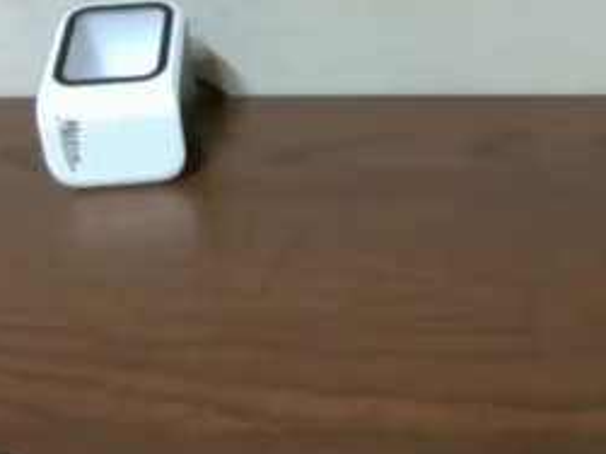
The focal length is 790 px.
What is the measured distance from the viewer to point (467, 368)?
13.70 inches

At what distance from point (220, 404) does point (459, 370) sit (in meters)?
0.106

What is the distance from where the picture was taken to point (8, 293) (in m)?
0.438

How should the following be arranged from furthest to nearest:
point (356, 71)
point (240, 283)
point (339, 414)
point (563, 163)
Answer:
1. point (356, 71)
2. point (563, 163)
3. point (240, 283)
4. point (339, 414)

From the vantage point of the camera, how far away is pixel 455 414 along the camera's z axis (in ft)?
1.070

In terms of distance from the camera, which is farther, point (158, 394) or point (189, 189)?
point (189, 189)

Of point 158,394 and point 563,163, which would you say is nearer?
point 158,394

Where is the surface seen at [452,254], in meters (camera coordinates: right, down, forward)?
(0.083, 0.015, 0.425)

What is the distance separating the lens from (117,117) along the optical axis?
0.505m

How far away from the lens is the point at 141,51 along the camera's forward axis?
51.7cm

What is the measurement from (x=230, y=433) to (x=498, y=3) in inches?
14.16

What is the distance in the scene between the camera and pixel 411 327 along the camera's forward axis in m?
0.377

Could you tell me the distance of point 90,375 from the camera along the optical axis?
0.376 metres

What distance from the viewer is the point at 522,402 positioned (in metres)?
0.326

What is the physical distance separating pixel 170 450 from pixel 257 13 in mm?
355

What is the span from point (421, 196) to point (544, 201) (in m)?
0.075

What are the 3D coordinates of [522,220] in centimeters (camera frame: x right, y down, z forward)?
(12.9, -0.3, 44.5)

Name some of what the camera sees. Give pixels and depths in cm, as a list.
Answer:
- white box [114, 92]: 49.7 cm
